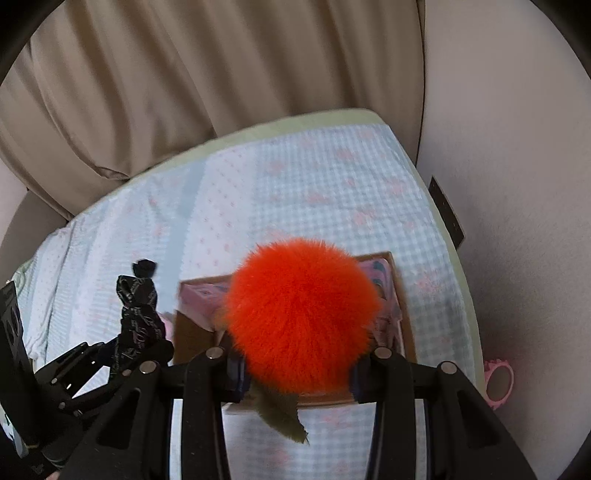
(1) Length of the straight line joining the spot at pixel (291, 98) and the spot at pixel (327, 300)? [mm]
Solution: 769
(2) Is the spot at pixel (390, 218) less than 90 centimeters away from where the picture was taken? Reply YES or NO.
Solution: YES
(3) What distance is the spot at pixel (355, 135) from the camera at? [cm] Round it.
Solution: 51
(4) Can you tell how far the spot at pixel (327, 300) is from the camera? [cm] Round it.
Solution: 9
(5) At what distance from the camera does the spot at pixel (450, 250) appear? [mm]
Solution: 320
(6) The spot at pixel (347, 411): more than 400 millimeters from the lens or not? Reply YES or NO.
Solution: NO
